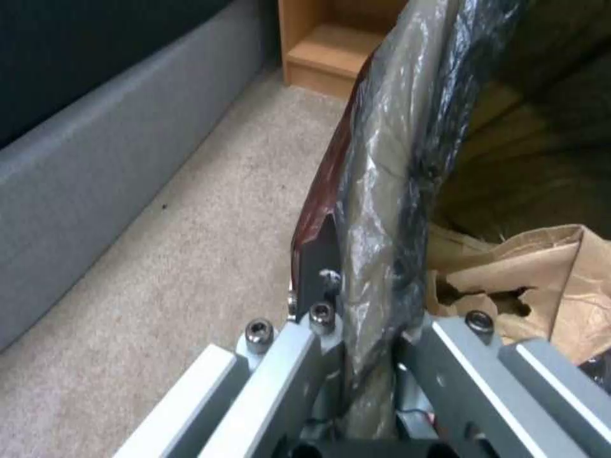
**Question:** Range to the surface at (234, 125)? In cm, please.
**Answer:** 73.9 cm

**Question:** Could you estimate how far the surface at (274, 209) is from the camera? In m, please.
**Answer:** 0.586 m

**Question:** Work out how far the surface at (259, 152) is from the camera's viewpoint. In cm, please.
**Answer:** 68.2 cm

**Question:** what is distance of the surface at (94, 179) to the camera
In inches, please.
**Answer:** 18.7 in

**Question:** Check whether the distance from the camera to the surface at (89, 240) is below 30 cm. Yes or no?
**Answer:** no

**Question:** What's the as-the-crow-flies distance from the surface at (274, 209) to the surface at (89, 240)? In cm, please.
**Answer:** 30.9 cm

